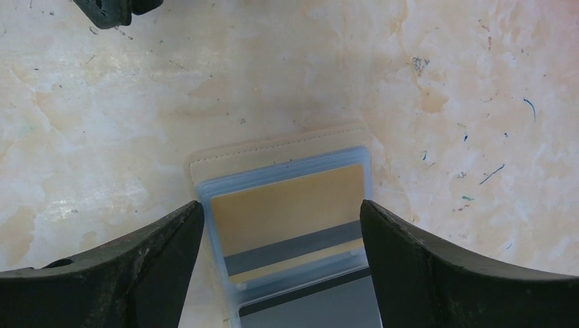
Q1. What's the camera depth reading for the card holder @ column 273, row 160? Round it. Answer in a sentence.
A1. The camera is 16 centimeters from the card holder @ column 273, row 160.

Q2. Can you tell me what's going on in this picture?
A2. Two dark gripper fingers reach over a pale blue and tan card holder lying on a stained, cream-coloured surface with a few blue marks, with part of a black object at the top left.

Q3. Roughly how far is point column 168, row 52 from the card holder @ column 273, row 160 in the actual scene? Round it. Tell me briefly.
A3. Somewhere around 8 centimeters.

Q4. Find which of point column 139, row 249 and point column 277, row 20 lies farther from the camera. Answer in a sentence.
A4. That would be point column 277, row 20.

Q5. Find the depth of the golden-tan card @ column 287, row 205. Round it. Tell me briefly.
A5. About 16 centimeters.

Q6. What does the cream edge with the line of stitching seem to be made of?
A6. It seems to be made of leather or a leather-like material.

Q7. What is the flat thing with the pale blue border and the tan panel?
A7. It looks like a card holder or small wallet.

